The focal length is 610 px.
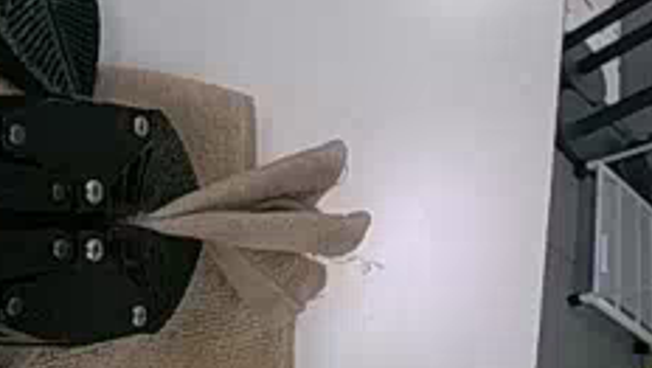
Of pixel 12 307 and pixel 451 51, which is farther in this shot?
pixel 451 51

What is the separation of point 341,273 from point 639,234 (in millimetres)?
2043

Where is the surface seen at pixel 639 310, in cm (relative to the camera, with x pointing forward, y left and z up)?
(190.8, -105.0, -42.3)

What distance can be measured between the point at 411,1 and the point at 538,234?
0.215 metres

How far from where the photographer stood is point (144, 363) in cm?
26.6

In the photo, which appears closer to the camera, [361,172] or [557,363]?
[361,172]

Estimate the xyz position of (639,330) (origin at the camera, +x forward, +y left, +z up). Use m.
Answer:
(1.862, -1.026, -0.478)

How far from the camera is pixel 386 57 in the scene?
0.452 m

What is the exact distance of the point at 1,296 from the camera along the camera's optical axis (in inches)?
6.55

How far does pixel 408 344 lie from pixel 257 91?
0.180m

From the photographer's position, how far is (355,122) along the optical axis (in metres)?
0.413

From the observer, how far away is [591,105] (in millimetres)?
2234

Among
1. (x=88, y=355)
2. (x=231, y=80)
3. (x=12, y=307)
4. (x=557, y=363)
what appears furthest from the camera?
(x=557, y=363)

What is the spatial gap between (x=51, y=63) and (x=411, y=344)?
0.807 ft

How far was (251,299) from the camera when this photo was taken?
291 millimetres

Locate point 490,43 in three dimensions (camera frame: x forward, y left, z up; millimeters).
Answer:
(536, -147, 125)

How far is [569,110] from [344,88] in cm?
192.1

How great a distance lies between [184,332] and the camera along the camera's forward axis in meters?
0.278

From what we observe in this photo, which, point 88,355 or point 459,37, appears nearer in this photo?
point 88,355

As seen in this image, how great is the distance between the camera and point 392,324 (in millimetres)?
370

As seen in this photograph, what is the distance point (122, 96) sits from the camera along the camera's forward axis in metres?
0.298

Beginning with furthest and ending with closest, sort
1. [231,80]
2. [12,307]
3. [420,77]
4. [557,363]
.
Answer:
[557,363] > [420,77] > [231,80] > [12,307]

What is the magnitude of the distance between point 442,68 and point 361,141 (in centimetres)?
12.2
